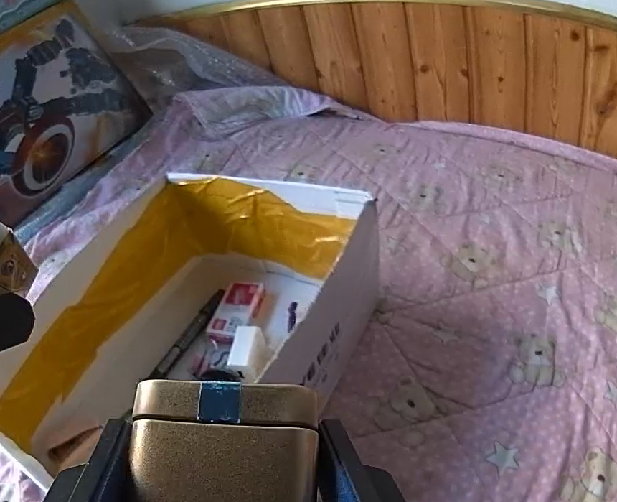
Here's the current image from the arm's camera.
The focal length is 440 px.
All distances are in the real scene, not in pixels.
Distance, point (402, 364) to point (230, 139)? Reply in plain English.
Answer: About 0.512 m, straight-line.
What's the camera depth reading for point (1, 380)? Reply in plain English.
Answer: It's 0.288 m away.
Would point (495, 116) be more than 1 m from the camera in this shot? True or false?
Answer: false
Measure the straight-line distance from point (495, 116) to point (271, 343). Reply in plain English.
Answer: That's roughly 0.508 m.
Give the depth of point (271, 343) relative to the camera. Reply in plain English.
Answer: Maybe 0.404 m.
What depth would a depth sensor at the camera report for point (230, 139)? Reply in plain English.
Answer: Roughly 0.737 m from the viewpoint.
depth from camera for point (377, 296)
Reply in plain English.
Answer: Close to 0.416 m.
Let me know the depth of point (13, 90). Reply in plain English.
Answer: 0.650 m from the camera.
